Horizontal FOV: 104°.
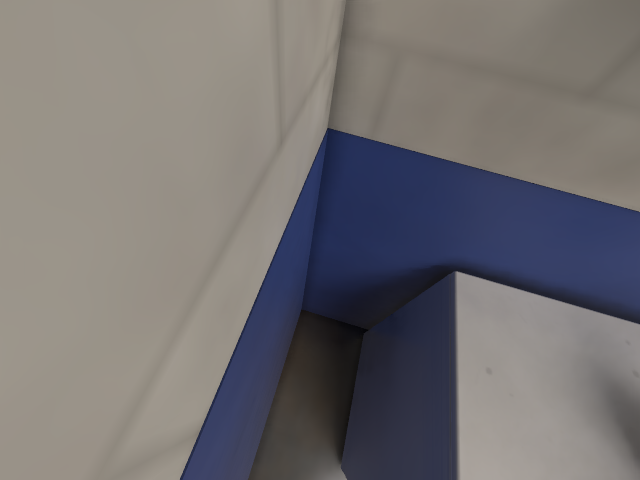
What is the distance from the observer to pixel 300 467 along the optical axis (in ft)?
3.35

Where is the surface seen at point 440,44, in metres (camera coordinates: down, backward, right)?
(-0.215, -0.274, 0.133)

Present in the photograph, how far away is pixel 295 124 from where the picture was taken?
21.1 cm

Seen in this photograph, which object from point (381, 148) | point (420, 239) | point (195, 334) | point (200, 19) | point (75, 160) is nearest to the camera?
point (75, 160)

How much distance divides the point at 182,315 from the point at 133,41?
0.335ft

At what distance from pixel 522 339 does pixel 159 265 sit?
2.184ft

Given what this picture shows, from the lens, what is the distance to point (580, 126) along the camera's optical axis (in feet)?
0.99

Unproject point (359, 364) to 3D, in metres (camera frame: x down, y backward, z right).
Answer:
(0.598, -1.197, 0.190)

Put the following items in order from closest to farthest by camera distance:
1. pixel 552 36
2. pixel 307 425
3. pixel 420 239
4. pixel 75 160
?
1. pixel 75 160
2. pixel 552 36
3. pixel 420 239
4. pixel 307 425

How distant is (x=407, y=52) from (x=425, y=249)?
416 mm

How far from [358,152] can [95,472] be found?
0.43 m

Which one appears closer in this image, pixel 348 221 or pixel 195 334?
pixel 195 334

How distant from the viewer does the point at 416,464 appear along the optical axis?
508mm

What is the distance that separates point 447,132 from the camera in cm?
35.2

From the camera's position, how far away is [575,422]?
44.7 centimetres

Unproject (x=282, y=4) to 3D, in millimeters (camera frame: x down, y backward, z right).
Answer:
(-119, -125, -19)

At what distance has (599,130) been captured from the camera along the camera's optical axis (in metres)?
0.30

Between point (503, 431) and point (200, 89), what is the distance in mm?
625

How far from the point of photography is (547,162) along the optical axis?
35.0 centimetres

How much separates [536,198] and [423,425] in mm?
490

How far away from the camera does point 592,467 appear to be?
0.42 metres

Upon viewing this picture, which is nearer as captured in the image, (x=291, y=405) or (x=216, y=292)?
(x=216, y=292)

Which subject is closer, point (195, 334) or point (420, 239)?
point (195, 334)
